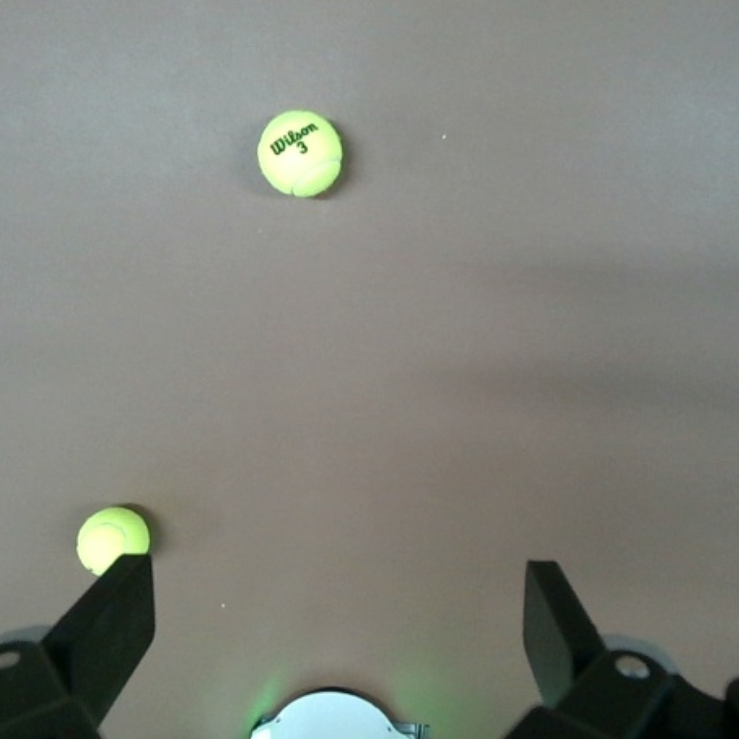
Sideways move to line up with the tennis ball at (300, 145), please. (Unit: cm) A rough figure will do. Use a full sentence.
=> Compared with the fingertips, the tennis ball at (300, 145) sits off to the side by 5 centimeters left.
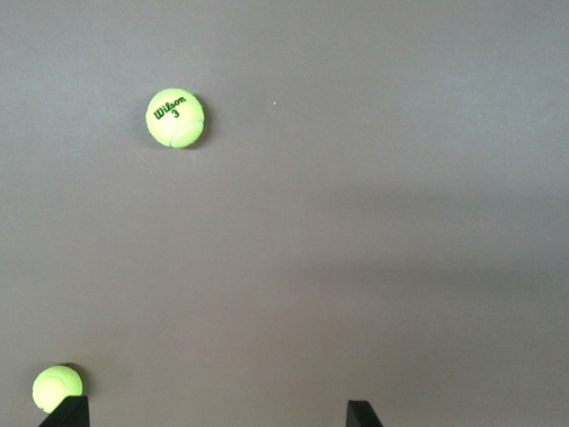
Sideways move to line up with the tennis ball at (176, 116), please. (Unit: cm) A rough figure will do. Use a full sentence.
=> Compared with the fingertips, the tennis ball at (176, 116) sits off to the side by 7 centimeters left.
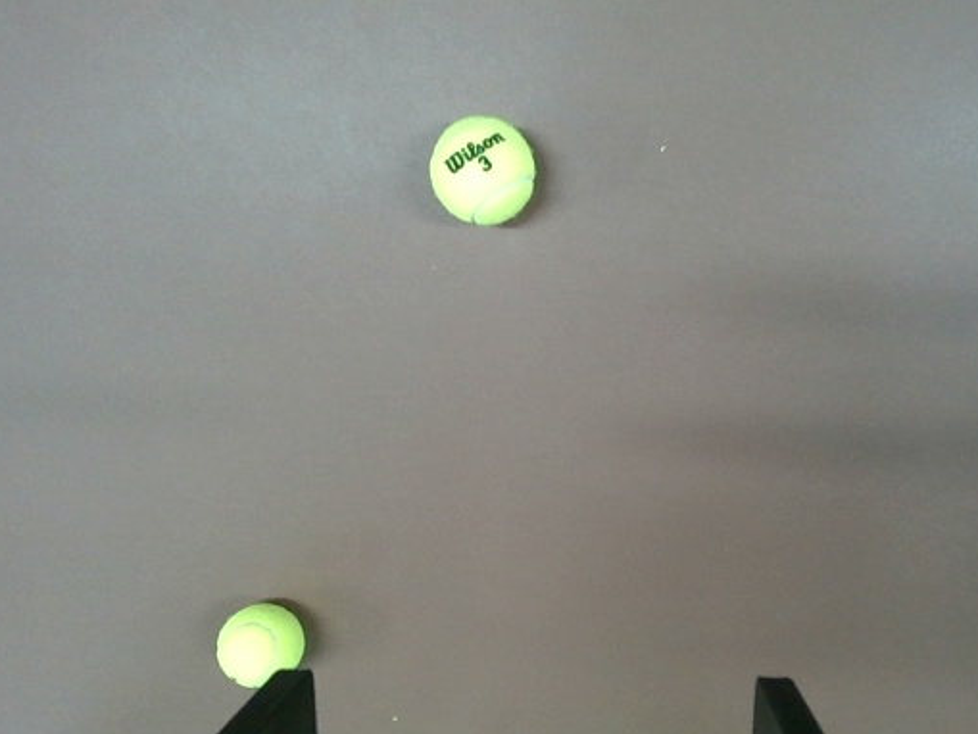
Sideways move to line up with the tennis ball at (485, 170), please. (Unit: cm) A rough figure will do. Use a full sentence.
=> Compared with the fingertips, the tennis ball at (485, 170) sits off to the side by 5 centimeters left.
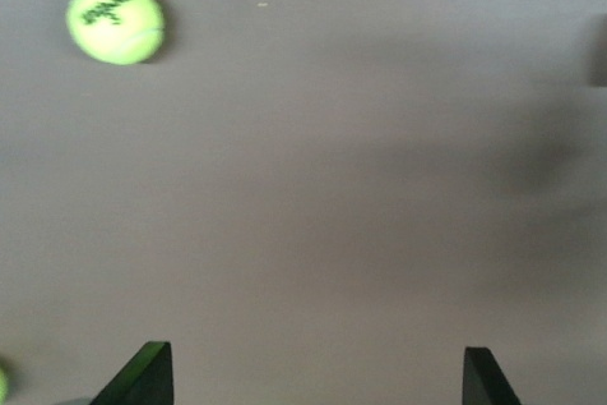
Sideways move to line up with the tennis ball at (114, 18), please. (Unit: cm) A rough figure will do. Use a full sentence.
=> Compared with the fingertips, the tennis ball at (114, 18) sits off to the side by 17 centimeters left.
